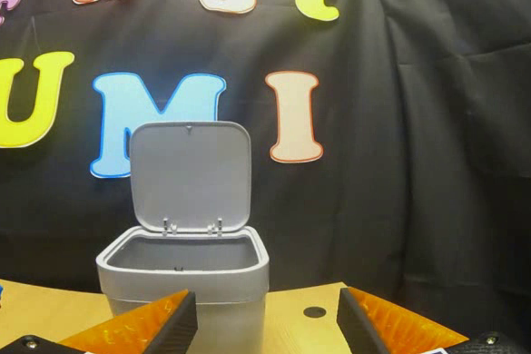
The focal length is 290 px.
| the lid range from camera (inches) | 17.6 |
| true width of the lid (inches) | 7.8 |
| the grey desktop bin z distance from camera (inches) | 18.3 |
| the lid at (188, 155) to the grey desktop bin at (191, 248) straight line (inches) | 7.0 |
